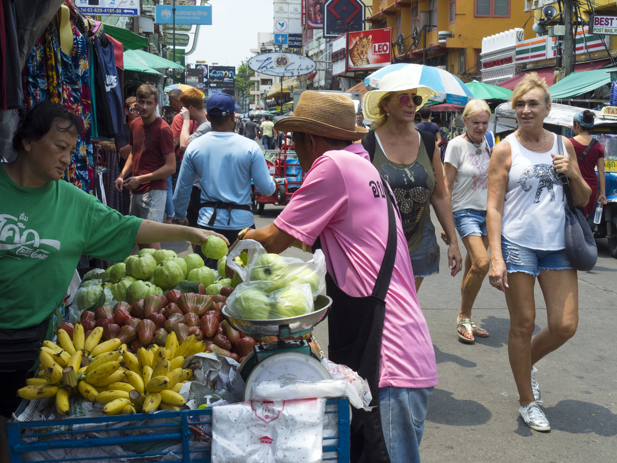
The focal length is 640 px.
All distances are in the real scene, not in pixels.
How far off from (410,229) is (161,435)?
293 cm

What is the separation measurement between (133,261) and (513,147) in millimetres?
2611

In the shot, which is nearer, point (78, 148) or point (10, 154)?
point (10, 154)

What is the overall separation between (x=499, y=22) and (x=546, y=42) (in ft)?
37.5

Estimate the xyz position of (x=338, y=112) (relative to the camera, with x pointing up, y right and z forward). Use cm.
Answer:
(49, 12, 264)

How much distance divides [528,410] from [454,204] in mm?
2408

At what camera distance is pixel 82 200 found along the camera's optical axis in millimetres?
3211

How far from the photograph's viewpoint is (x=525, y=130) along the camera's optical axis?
433 cm

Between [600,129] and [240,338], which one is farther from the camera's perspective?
[600,129]

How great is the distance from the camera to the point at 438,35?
35.3m

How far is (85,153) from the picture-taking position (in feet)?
21.9

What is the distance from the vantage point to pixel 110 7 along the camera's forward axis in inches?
451

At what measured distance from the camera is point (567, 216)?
14.0ft

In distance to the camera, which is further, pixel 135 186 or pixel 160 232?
pixel 135 186

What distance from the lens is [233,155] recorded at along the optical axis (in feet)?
18.3

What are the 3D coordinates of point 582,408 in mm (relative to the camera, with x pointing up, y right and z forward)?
(-1342, 2083, 4872)

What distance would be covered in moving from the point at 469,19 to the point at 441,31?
1688 mm

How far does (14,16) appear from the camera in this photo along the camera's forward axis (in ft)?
12.7

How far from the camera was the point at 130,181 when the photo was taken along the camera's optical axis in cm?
718

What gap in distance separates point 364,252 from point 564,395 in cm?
337

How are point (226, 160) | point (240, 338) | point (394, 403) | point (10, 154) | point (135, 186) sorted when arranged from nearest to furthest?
point (394, 403), point (240, 338), point (10, 154), point (226, 160), point (135, 186)

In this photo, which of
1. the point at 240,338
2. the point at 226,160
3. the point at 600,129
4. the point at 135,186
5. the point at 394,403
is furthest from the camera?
the point at 600,129

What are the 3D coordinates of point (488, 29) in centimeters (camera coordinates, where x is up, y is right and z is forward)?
(1090, 971, 3438)
